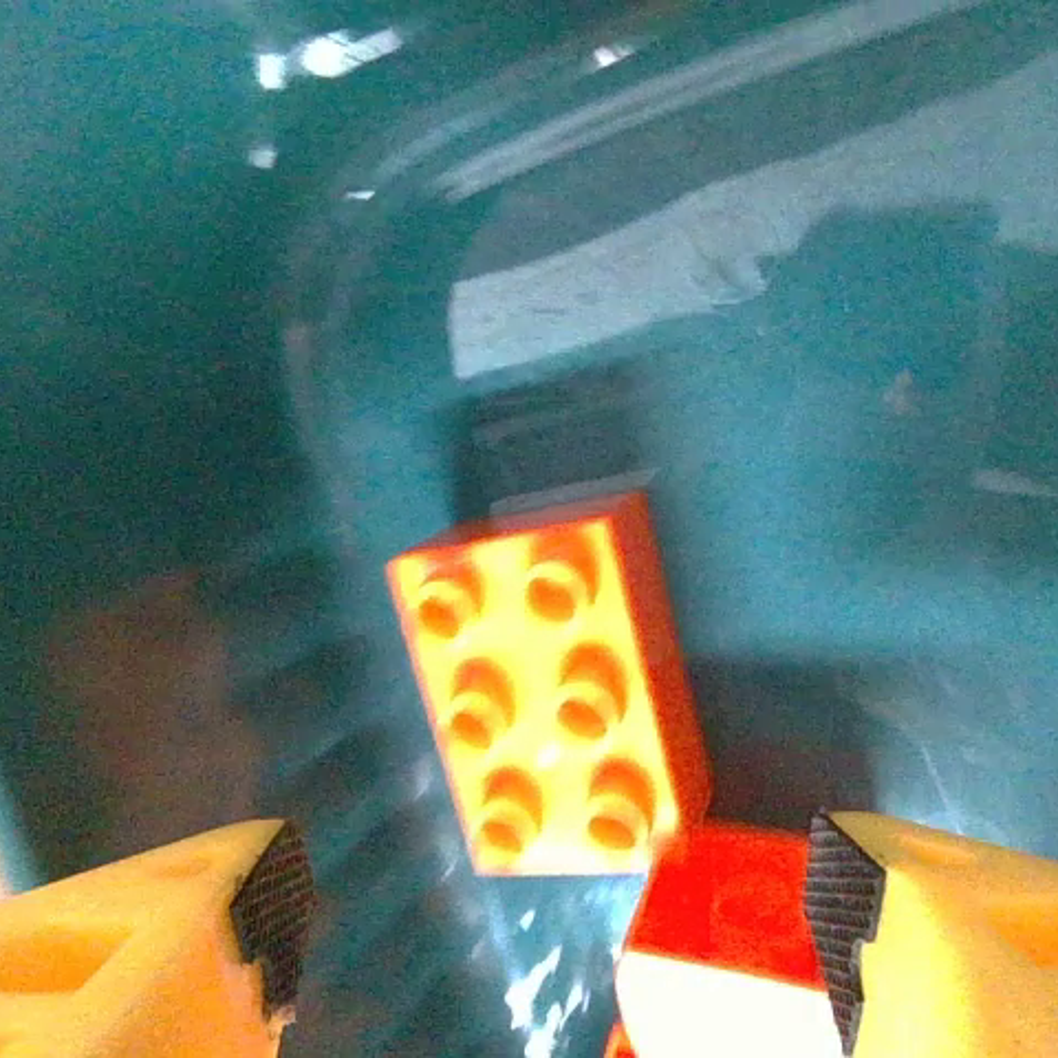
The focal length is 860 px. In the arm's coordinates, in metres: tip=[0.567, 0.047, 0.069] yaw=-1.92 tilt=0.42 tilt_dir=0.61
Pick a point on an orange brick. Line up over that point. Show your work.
Orange brick: at (547, 684)
Going straight down, the gripper lands at: (607, 778)
Error right in the image ≈ -0.008 m
Error up in the image ≈ 0.012 m
Image right, in the arm's axes = (cos(yaw), sin(yaw)) = (cos(-1.92), sin(-1.92)) = (-0.342, -0.940)
Image up, in the arm's axes = (-sin(yaw), cos(yaw)) = (0.940, -0.342)
Move = error right * image right + error up * image up = -0.008 * (-0.342, -0.940) + 0.012 * (0.940, -0.342) = (0.014, 0.003) m
New position = tip + move = (0.567, 0.047) + (0.014, 0.003) = (0.581, 0.050) m
Length of the move = sqrt(0.014^2 + 0.003^2) = 0.014 m
Lined up already (within 0.02 m)? 0.014 < 0.02, so yes
